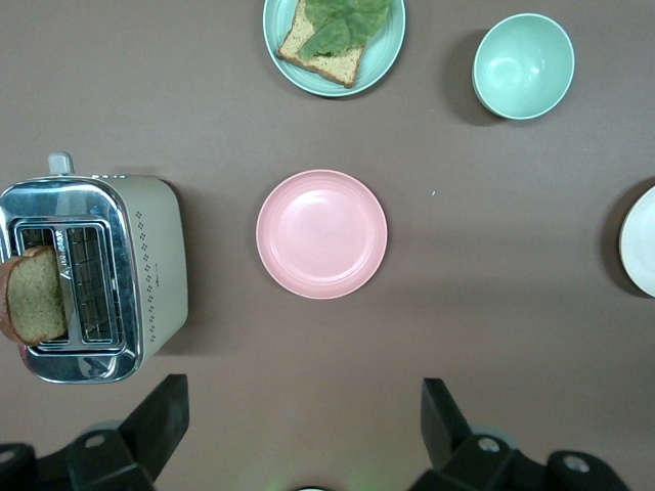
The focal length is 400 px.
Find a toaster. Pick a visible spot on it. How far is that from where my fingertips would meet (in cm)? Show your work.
Where the fingertips would meet: pixel (305, 399), depth ≈ 16.4 cm
Toaster: pixel (113, 227), depth ≈ 44.6 cm
Ahead = object depth − fingertip depth = 44.6 − 16.4 = 28.2 cm
Right of the fingertips ≈ -23.6 cm
Down from the fingertips ≈ -8.7 cm
Straight-line distance = √(ahead² + right² + down²) = √(28.2² + (-23.6)² + (-8.7)²) = 37.8 cm
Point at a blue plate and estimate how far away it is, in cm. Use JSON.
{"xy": [383, 48], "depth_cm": 56.4}
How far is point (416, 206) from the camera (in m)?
0.615
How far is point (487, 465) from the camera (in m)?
0.098
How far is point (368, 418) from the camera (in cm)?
67.9
